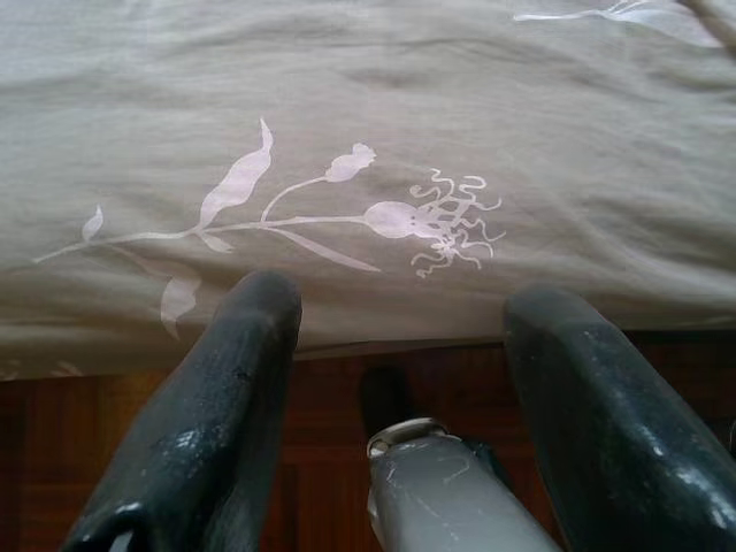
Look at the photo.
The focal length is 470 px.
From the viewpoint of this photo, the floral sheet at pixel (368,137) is 26.1 cm away.
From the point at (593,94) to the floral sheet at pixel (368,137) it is 12.9 cm.
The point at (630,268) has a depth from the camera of 25.7 cm.
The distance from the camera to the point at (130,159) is 26.6 cm.
